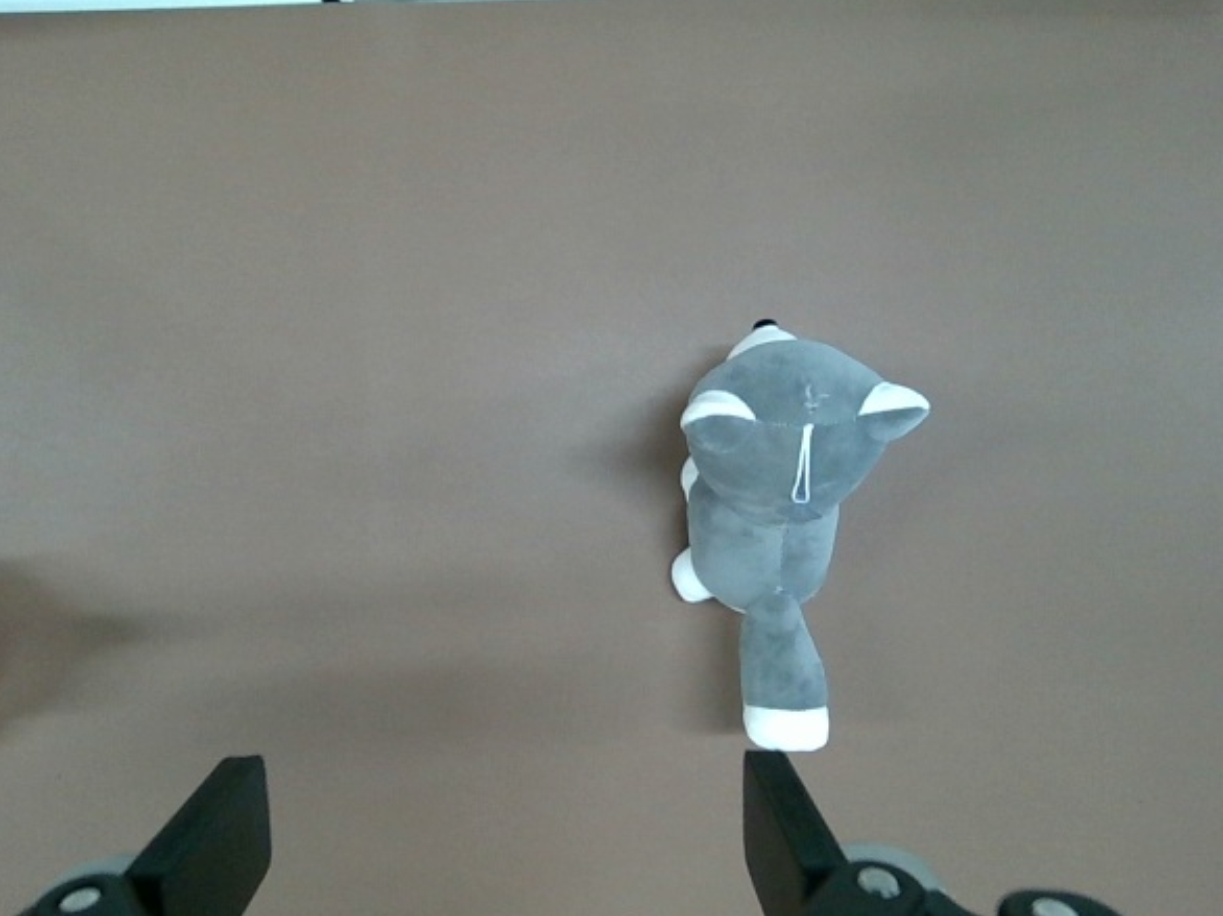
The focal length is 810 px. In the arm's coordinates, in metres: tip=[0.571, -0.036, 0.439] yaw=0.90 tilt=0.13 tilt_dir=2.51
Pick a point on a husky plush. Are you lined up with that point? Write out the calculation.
Husky plush: pixel (783, 522)
Spot straight below the gripper: (545, 561)
Offset right in the image: about 0.149 m
Offset up in the image: about 0.031 m
Image right, in the arm's axes = (cos(yaw), sin(yaw)) = (cos(0.90), sin(0.90)) = (0.622, 0.783)
Image up, in the arm's axes = (-sin(yaw), cos(yaw)) = (-0.783, 0.622)
Move = offset right * image right + offset up * image up = 0.149 * (0.622, 0.783) + 0.031 * (-0.783, 0.622) = (0.068, 0.136) m
Goal = tip + move = (0.571, -0.036) + (0.068, 0.136) = (0.639, 0.100) m
Length of the move = sqrt(0.068^2 + 0.136^2) = 0.152 m
Lined up (within 0.02 m)? 0.152 >= 0.02, so no
